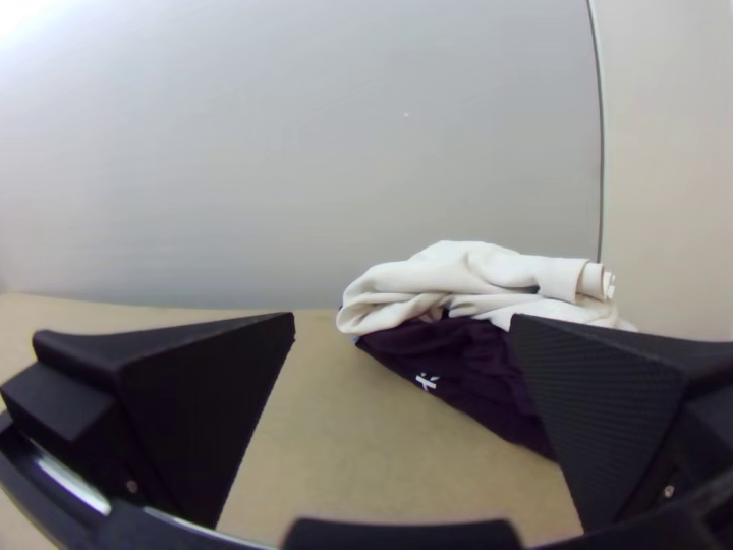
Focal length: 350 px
Is the point at 166,98 nearer to the camera than the dark cloth located at 465,356, or the other way round? Answer: the dark cloth located at 465,356
Quick one: depth of the point at 300,21? Answer: 49 centimetres
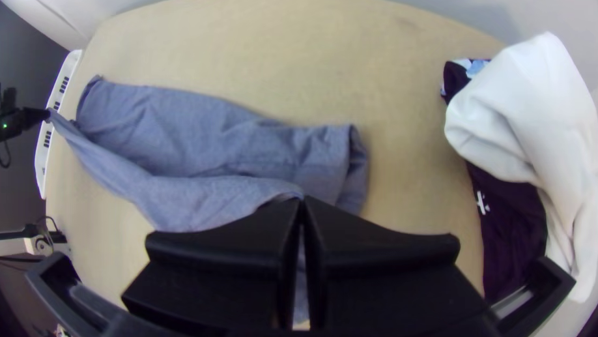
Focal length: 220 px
Quick one: depth of the point at 354,206? Answer: 21 centimetres
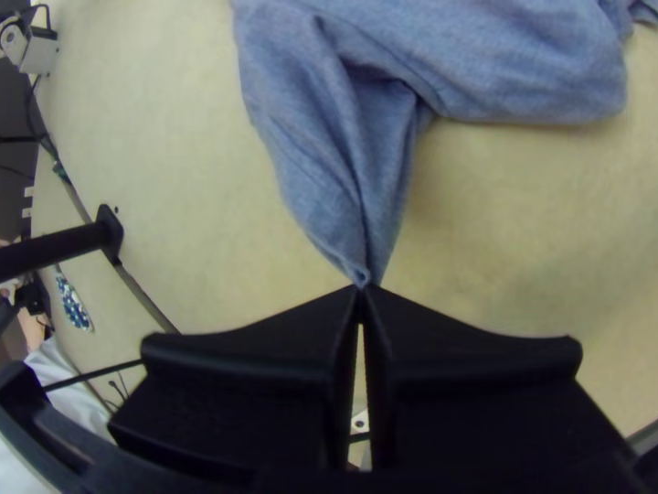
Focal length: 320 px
Quick one: depth of the point at 116,324? Answer: 32 centimetres
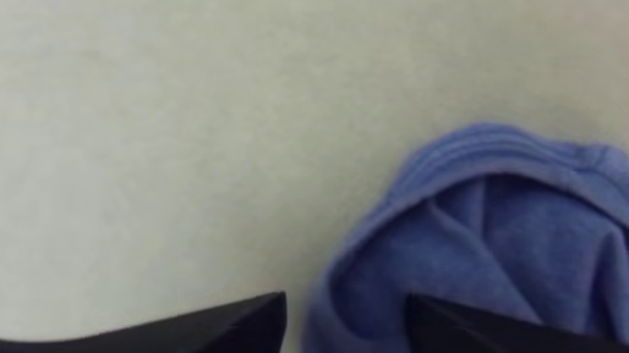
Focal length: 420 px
Quick one: depth of the rounded blue cloth located at 520,236? Answer: 12 centimetres
